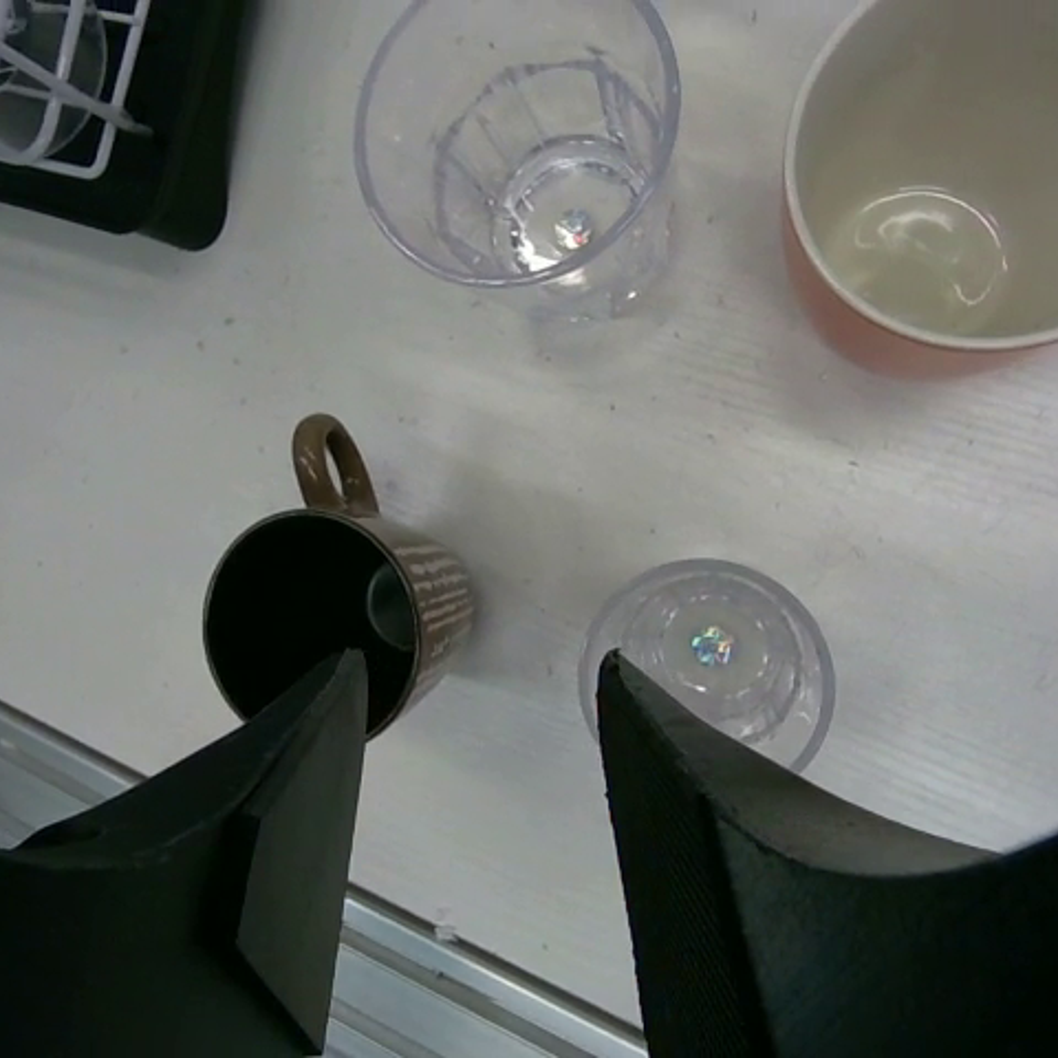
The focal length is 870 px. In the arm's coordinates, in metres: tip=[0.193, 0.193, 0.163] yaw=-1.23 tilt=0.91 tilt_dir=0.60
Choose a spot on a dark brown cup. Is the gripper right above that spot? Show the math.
Dark brown cup: at (327, 578)
Where the gripper would land: (619, 591)
Gap right in the picture ≈ -0.088 m
Gap up in the picture ≈ 0.005 m
Picture right, in the arm's axes = (cos(yaw), sin(yaw)) = (cos(-1.23), sin(-1.23)) = (0.334, -0.942)
Picture up, in the arm's axes = (-sin(yaw), cos(yaw)) = (0.942, 0.334)
Move = gap right × picture right + gap up × picture up = -0.088 × (0.334, -0.942) + 0.005 × (0.942, 0.334) = (-0.025, 0.085) m
Goal = tip + move = (0.193, 0.193) + (-0.025, 0.085) = (0.168, 0.278) m
Length of the move = √((-0.025)² + 0.085²) = 0.089 m
Lined up (within 0.02 m)? 0.089 ≥ 0.02, so no
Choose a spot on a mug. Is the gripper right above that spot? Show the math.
Mug: at (979, 144)
Where the gripper would land: (619, 591)
Gap right in the picture ≈ 0.100 m
Gap up in the picture ≈ 0.120 m
Picture right, in the arm's axes = (cos(yaw), sin(yaw)) = (cos(-1.23), sin(-1.23)) = (0.334, -0.942)
Picture up, in the arm's axes = (-sin(yaw), cos(yaw)) = (0.942, 0.334)
Move = gap right × picture right + gap up × picture up = 0.100 × (0.334, -0.942) + 0.120 × (0.942, 0.334) = (0.146, -0.054) m
Goal = tip + move = (0.193, 0.193) + (0.146, -0.054) = (0.339, 0.139) m
Length of the move = √(0.146² + (-0.054)²) = 0.156 m
Lined up (within 0.02 m)? 0.156 ≥ 0.02, so no
